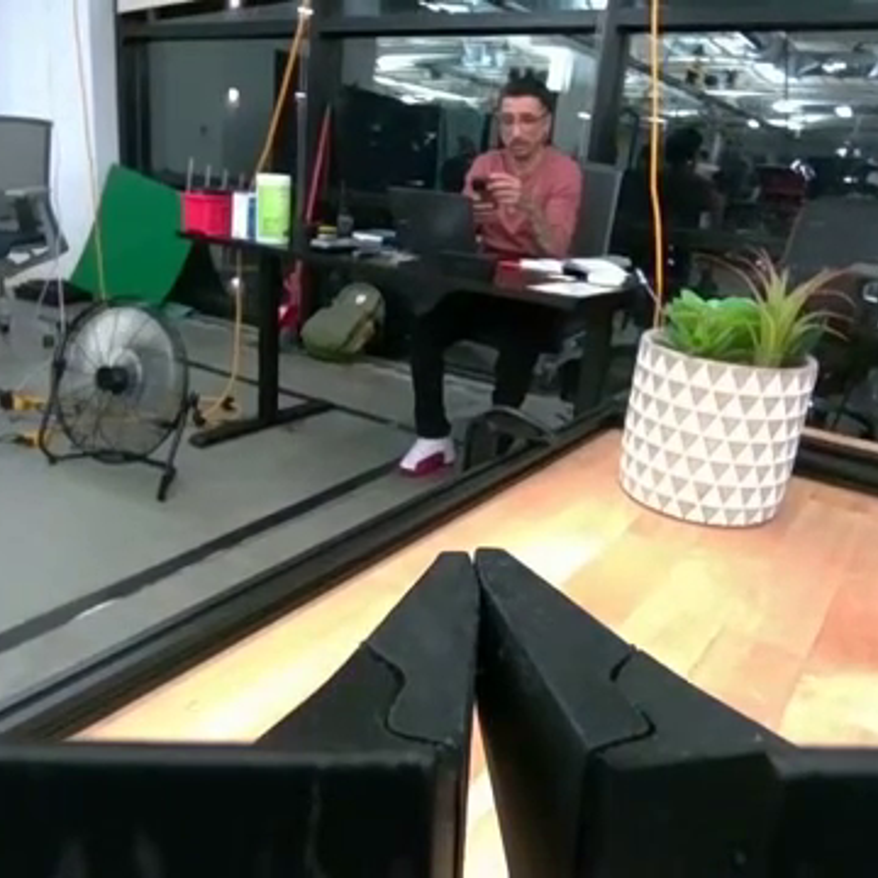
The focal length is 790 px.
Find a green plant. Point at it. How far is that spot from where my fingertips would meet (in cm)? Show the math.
Where the fingertips would meet: pixel (475, 586), depth ≈ 11.0 cm
Green plant: pixel (762, 328), depth ≈ 58.1 cm
Ahead = object depth − fingertip depth = 58.1 − 11.0 = 47.1 cm
Right of the fingertips ≈ 25.6 cm
Down from the fingertips ≈ -10.8 cm
Total distance = √(ahead² + right² + down²) = √(47.1² + 25.6² + (-10.8)²) = 54.7 cm
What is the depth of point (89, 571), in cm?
201.6
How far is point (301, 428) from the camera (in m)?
3.172
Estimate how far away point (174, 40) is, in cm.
388.1
